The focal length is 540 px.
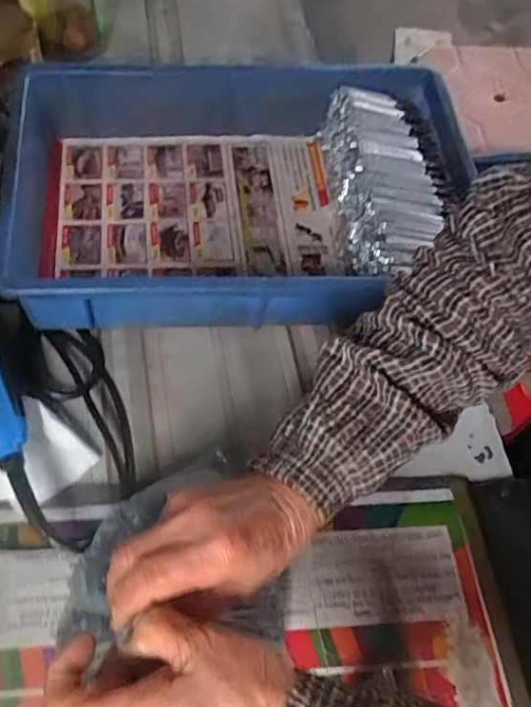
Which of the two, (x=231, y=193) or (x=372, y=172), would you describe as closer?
(x=372, y=172)

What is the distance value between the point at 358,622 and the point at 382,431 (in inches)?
6.77

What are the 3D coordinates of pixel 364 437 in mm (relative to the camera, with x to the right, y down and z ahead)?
(57, 51, 322)

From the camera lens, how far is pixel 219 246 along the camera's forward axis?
0.562 metres

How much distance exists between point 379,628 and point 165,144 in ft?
1.746

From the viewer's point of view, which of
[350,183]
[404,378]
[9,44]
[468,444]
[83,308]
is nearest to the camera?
[404,378]

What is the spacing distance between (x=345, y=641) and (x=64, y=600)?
0.213 metres

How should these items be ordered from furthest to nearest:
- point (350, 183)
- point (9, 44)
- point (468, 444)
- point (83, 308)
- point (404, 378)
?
1. point (9, 44)
2. point (350, 183)
3. point (468, 444)
4. point (83, 308)
5. point (404, 378)

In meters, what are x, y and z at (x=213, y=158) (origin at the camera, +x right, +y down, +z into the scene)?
(-0.062, -0.212, 0.628)

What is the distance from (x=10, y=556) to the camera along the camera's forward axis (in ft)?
1.240

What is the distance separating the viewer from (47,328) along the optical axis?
18.63 inches

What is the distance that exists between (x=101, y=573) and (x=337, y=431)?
0.573 ft

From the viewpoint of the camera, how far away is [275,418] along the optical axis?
475 mm

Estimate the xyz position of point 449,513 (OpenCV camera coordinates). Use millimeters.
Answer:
(150, 135, 450)

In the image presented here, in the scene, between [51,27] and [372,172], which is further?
[51,27]

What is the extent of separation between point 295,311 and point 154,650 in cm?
32.0

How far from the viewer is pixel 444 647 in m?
0.399

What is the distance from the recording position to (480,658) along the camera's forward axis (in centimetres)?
39.5

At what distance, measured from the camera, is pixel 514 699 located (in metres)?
0.383

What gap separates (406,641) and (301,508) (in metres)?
0.185

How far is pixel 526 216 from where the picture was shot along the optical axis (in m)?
0.334

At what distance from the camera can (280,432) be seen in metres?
0.334

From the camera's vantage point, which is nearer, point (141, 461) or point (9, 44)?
point (141, 461)
